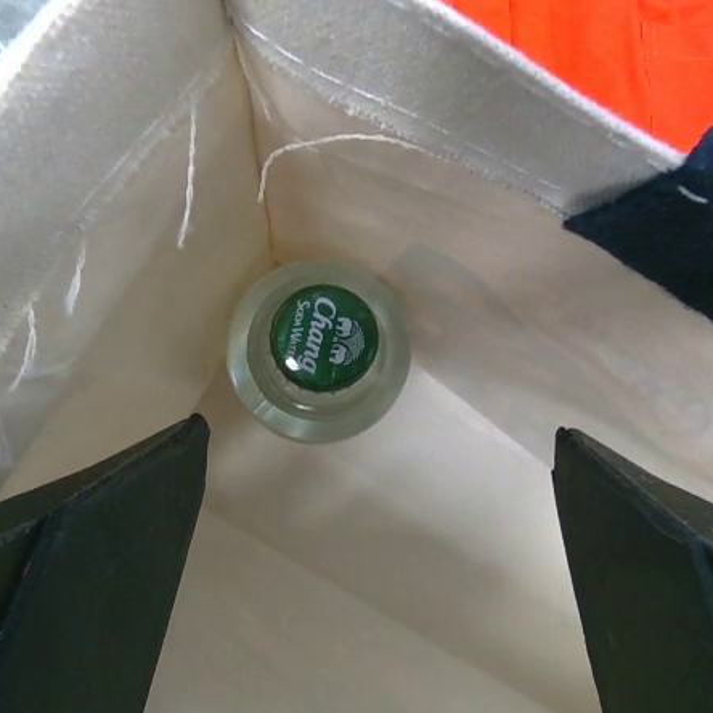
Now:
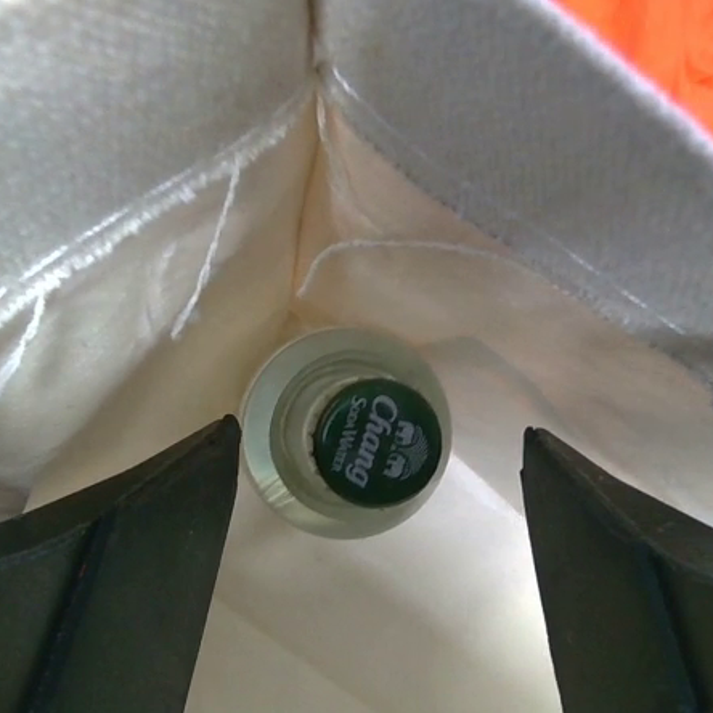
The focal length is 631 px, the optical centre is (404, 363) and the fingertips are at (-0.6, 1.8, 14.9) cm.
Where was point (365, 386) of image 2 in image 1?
[308, 290]
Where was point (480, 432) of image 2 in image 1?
[452, 355]
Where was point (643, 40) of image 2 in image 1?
out of view
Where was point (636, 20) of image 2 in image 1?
out of view
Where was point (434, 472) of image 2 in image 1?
[374, 359]
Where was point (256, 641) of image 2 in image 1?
[268, 557]
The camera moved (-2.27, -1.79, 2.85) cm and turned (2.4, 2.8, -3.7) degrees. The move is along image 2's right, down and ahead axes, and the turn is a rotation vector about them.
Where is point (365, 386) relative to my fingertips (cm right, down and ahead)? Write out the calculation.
In image 1: (308, 290)
Lens distortion: small
With the camera's turn undone = (308, 290) rotated by (-2.4, -2.8, 3.7) degrees = (281, 309)
Shift in x = 281 − 365 = -84 px
Pixels from centre = 281 − 404 = -123 px
Depth = (focal length × move right − pixels from centre × move ahead) ÷ shift = (631 × (-2.27) − (-123) × 2.85) ÷ (-84) = (-1432.37 − (-350.55)) ÷ (-84) = -1081.82 ÷ (-84) = 12.9 cm
Right of the camera = (x − centre x) × depth ÷ focal length = (365 − 404) × 12.9 ÷ 631 = -0.8 cm
Down from the camera = (y − centre y) × depth ÷ focal length = (386 − 363) × 12.9 ÷ 631 = 0.5 cm
Offset = (right, down, depth) − fingertips = (-0.8, 0.5, 12.9) − (-0.6, 1.8, 14.9) = (-0.2, -1.3, -2.0) cm
Between the fingers? no
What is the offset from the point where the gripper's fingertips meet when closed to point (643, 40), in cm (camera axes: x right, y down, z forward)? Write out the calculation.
In image 1: out of view, so can't triangulate
Estimated depth ≈ 30.0 cm
Right of the camera ≈ 11.5 cm
Down from the camera ≈ -15.6 cm
Offset = (right, down, depth) − fingertips = (11.5, -15.6, 30.0) − (-0.6, 1.8, 14.9) = (12.1, -17.4, 15.1) cm
Between the fingers? no
